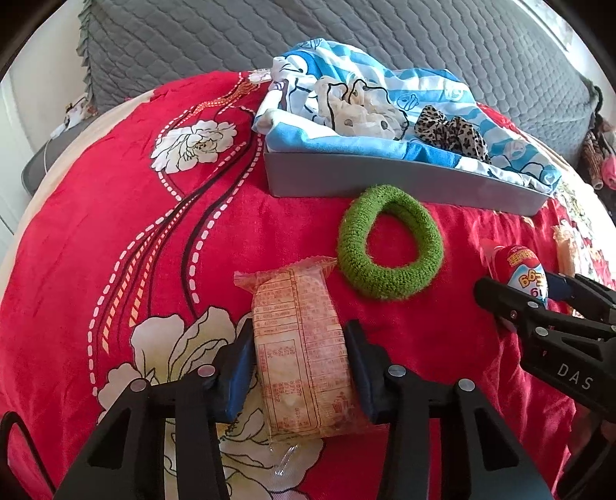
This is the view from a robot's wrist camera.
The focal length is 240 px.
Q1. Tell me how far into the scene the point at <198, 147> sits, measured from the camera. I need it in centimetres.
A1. 19

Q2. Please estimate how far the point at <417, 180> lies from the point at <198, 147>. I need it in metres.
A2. 0.19

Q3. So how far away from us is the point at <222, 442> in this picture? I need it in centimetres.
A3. 9

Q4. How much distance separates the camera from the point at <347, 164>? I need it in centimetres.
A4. 15

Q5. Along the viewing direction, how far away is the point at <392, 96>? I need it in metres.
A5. 0.26

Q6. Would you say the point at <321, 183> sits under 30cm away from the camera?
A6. yes

